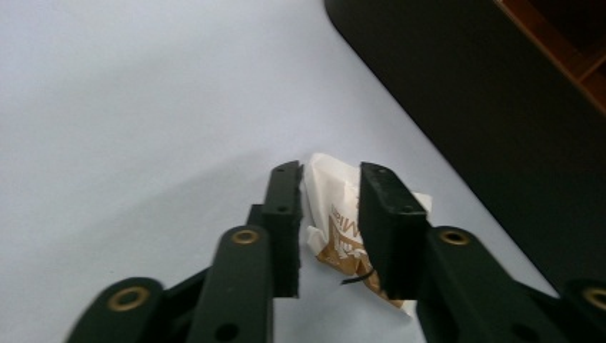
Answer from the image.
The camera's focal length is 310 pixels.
Distance of pixel (x=239, y=250) from the lens? I need it in centimetres. A rough figure will do. Write numbers in words.
Six centimetres.

How far away from the viewer does pixel (x=516, y=246) sit? I need it in centimetres. A rough figure will do. Write numbers in words.
Fourteen centimetres.

How far does the camera sit from pixel (x=555, y=216)? I need it in centimetres. A rough figure will do. Write numbers in words.
Twelve centimetres.

Find the depth of pixel (x=25, y=73). I need it in centimetres. A rough figure will do. Write numbers in words.
Twelve centimetres.

Guess how far pixel (x=45, y=253) is from the lens. I need it in centimetres. A rough figure will do. Write numbers in words.
Eleven centimetres.

